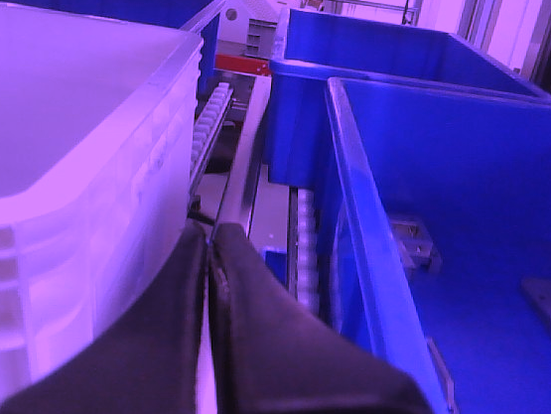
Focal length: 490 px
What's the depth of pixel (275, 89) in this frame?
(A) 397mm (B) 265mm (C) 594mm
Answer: C
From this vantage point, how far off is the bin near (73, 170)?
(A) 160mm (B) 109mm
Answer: A
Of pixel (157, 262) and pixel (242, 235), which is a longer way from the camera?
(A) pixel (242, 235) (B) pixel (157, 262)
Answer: B
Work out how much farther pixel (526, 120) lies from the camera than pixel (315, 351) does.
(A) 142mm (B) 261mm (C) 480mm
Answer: C
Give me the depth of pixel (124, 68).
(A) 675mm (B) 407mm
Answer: B
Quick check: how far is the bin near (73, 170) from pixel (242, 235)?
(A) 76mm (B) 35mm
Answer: A
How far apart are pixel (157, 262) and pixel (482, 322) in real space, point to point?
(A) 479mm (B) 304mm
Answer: B
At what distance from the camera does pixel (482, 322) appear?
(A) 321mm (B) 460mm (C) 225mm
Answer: B
